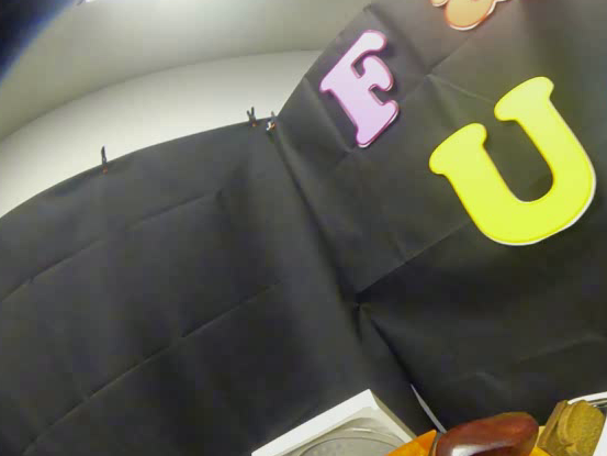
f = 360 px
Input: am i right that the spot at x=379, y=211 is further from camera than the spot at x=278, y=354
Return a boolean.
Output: false
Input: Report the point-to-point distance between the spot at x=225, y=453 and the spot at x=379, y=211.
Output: About 0.952 m, straight-line.
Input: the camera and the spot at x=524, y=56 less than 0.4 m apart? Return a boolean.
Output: false
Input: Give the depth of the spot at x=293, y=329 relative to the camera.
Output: 1.084 m or so.
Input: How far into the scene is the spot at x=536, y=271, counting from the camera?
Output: The spot at x=536, y=271 sits about 0.594 m away.
